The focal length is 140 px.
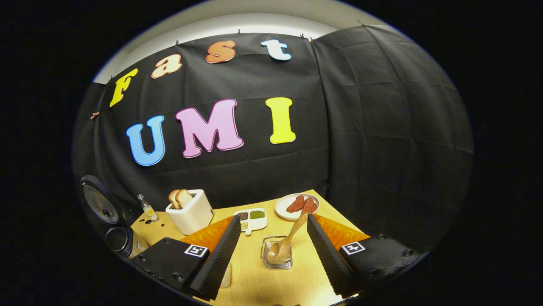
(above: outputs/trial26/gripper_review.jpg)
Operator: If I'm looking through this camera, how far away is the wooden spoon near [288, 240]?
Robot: ~274 mm.
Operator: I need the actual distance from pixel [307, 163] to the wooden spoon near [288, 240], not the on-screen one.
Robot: ~681 mm.
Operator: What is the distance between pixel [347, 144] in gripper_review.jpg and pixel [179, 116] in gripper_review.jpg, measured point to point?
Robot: ~1071 mm.
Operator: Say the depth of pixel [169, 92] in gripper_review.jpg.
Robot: ~522 mm.
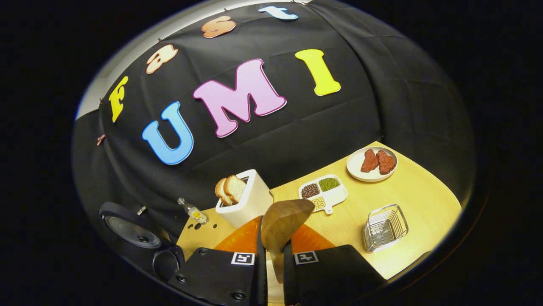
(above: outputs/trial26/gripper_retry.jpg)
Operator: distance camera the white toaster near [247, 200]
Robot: ~355 mm.
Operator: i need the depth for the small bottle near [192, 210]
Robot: ~500 mm.
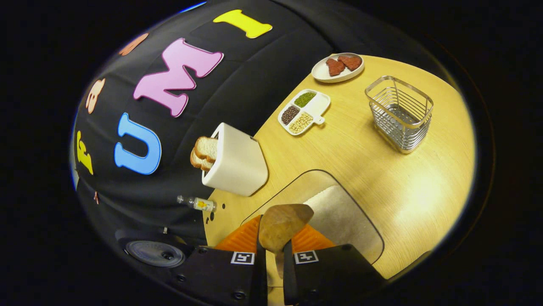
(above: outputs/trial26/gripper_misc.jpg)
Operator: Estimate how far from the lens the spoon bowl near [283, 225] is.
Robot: ~90 mm.
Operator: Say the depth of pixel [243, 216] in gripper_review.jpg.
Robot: ~540 mm.
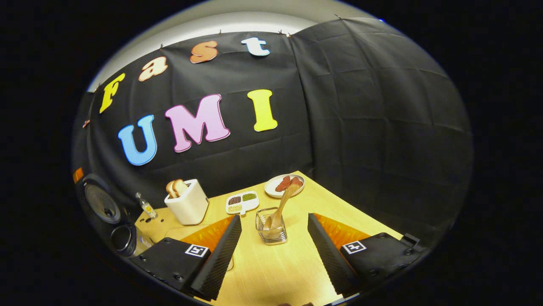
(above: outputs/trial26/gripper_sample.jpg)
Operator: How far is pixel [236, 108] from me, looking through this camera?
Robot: ~769 mm.
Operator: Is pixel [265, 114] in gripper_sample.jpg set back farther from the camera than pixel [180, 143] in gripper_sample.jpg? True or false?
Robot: True.
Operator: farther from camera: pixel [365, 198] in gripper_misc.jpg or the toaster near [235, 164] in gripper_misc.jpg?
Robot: The toaster near [235, 164] in gripper_misc.jpg.
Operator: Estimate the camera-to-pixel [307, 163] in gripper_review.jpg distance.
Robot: ~900 mm.
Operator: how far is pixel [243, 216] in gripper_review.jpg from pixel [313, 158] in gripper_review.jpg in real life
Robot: ~629 mm.
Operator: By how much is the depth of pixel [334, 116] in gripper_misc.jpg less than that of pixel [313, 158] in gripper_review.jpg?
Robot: 612 mm.
